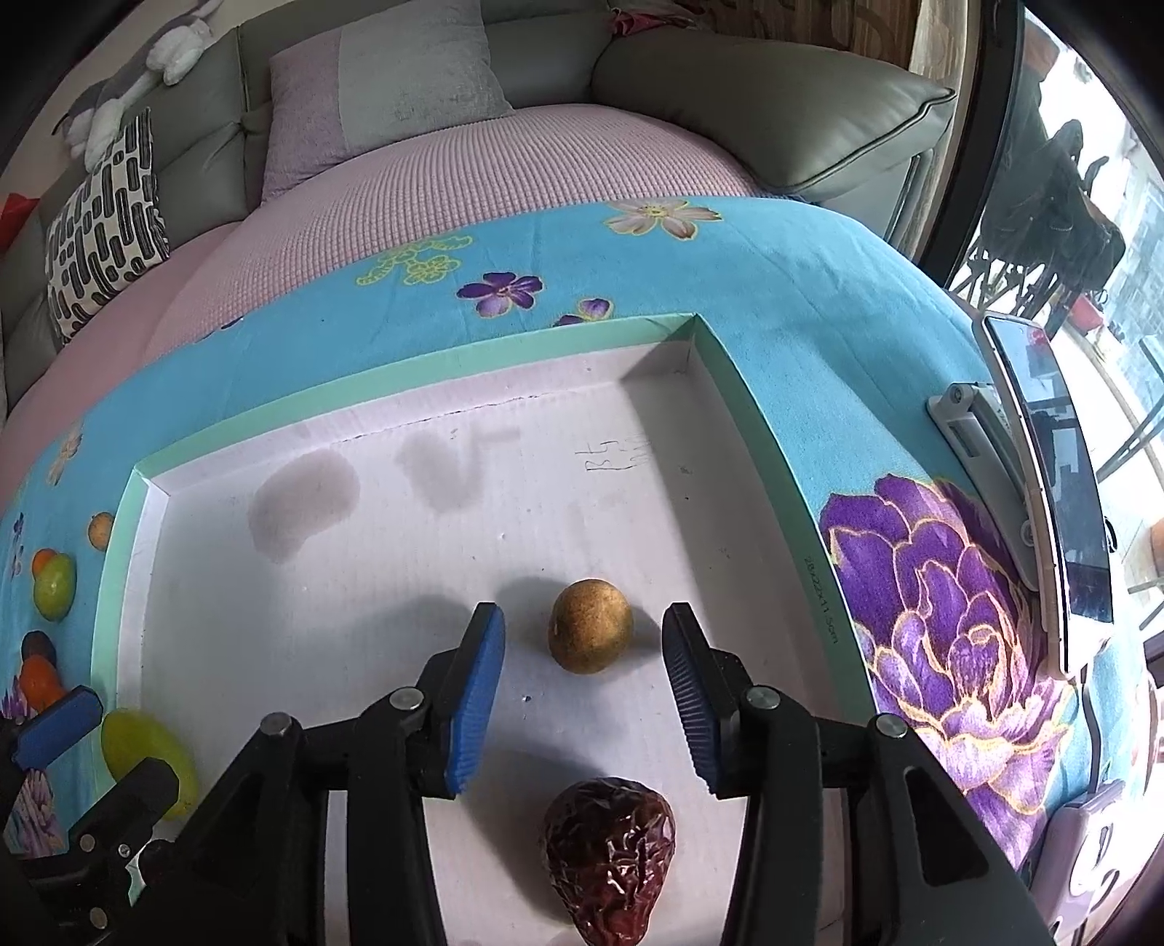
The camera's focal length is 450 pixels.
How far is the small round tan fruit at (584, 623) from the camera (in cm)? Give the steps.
Actual size ≈ 2.3 cm
Endpoints: (558, 597), (618, 656)
Size in pixels = √((618 − 558)² + (656 − 597)²) = 84 px
Depth = focal length × actual size / size in pixels = 450 × 2.3 / 84 = 12.3 cm
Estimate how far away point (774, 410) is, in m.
0.17
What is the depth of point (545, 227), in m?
0.26
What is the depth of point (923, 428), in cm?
16.1
